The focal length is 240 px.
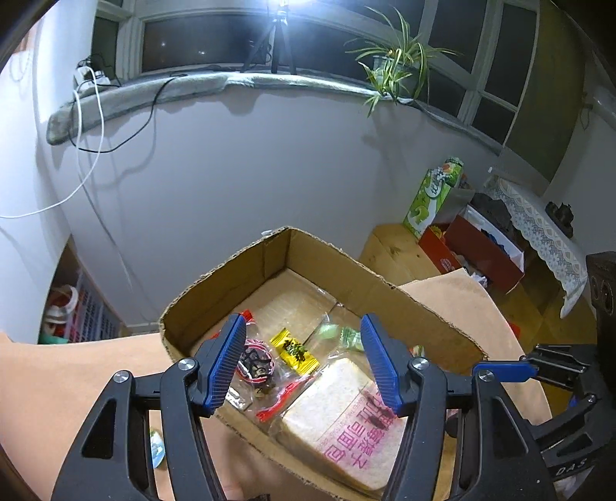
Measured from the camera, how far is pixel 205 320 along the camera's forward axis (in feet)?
0.644

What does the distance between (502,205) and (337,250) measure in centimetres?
104.8

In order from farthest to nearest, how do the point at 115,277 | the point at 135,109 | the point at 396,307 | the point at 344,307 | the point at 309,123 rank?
the point at 115,277
the point at 309,123
the point at 135,109
the point at 344,307
the point at 396,307

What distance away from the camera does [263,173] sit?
52.5cm

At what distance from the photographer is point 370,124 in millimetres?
515

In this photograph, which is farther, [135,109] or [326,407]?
[135,109]

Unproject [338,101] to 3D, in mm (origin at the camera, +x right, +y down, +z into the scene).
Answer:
(78, -346, 449)

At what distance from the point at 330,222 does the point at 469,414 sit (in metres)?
0.687

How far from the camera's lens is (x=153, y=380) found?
0.213 ft

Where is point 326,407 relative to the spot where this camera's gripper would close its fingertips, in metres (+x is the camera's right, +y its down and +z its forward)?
(0.017, 0.074, 0.016)

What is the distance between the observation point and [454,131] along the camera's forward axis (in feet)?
1.944

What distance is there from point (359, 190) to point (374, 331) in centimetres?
62.9

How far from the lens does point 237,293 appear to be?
22.5 cm

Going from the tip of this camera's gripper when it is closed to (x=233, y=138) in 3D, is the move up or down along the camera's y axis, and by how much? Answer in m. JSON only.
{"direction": "up", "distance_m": 0.281}

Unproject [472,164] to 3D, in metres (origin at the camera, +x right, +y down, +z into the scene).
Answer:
(0.697, -0.377, 0.740)

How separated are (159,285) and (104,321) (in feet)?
0.909

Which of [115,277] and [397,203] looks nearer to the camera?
[115,277]

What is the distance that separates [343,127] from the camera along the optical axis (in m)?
0.503

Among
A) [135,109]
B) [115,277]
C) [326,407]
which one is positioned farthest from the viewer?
[115,277]

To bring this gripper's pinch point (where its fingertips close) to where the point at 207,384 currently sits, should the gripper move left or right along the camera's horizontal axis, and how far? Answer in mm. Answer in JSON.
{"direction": "left", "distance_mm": 32}

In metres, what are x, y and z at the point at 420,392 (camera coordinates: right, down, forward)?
(0.037, 0.044, 0.061)

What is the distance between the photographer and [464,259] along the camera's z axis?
0.650 meters

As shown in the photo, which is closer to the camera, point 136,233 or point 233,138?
point 233,138

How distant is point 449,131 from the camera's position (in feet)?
1.932

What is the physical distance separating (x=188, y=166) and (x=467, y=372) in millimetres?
589

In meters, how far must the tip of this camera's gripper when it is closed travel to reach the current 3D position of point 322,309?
0.118

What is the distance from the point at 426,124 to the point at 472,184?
18.95 inches
